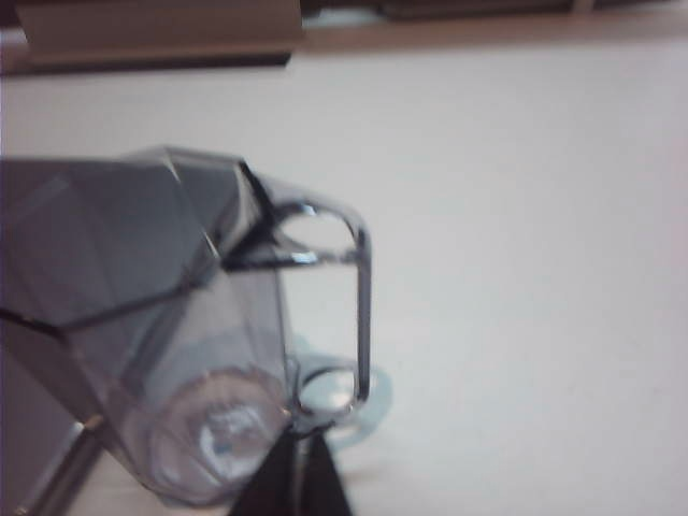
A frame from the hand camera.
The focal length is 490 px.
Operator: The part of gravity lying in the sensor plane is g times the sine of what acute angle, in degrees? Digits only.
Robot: 50
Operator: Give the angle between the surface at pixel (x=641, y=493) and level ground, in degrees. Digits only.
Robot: 0
